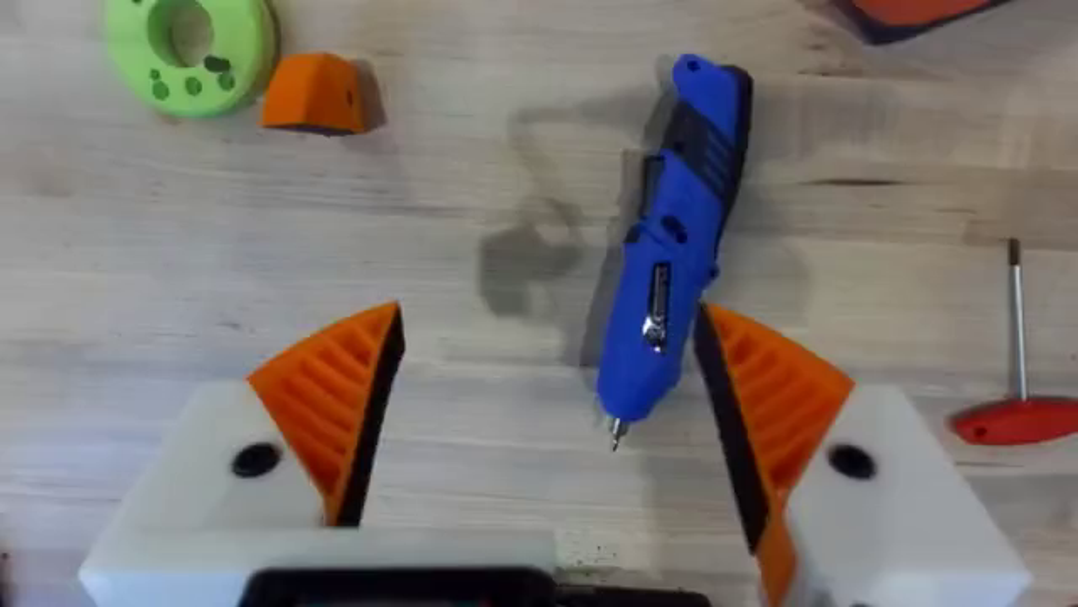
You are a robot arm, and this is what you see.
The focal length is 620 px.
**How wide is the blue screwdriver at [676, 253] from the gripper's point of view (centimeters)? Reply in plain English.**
From the image, the width of the blue screwdriver at [676, 253] is estimated at 5.3 cm.

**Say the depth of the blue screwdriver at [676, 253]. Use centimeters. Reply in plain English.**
In camera coordinates, the blue screwdriver at [676, 253] has a depth of 33.0 cm.

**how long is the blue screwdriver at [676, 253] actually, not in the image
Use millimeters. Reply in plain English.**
A ruler laid along the blue screwdriver at [676, 253] would read about 200 mm.

